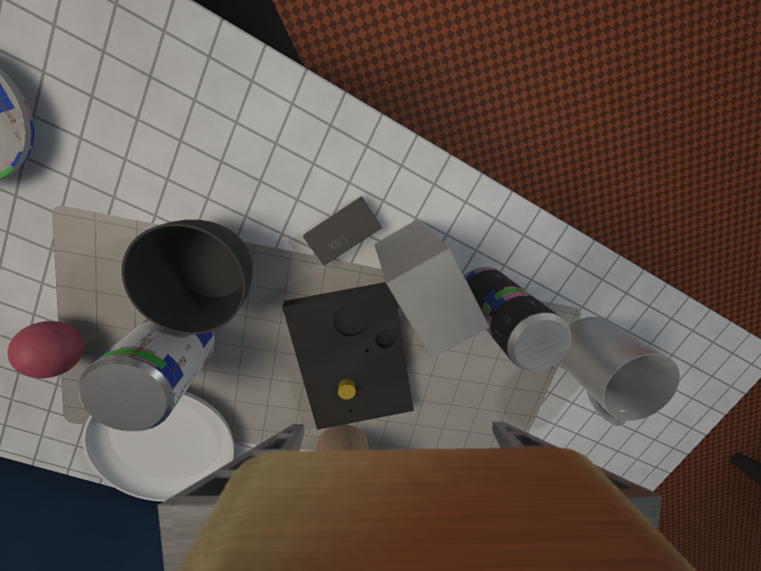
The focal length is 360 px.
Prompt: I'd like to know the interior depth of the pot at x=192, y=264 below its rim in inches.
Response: 2.5 inches

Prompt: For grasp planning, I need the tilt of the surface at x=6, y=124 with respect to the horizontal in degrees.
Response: 0 deg

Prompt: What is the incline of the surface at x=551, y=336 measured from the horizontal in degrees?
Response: 0 deg

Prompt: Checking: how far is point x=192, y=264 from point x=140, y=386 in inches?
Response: 5.0 inches

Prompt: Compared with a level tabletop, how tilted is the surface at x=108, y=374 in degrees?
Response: 0 deg

